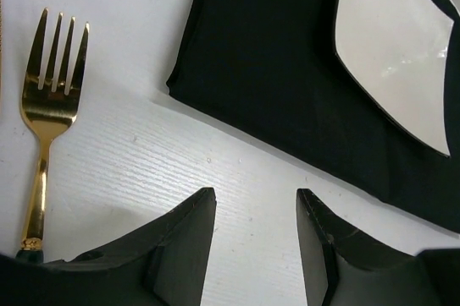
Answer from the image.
**Could you work out how far sideways the hand needs to shift to line up with the gold fork at (52, 104)?
Options: right: 4.0 inches | left: 4.0 inches**
left: 4.0 inches

**Tool tip moves 1 inch along its heading. Still short of the gold fork at (52, 104) afterwards?
Options: No | Yes**
Yes

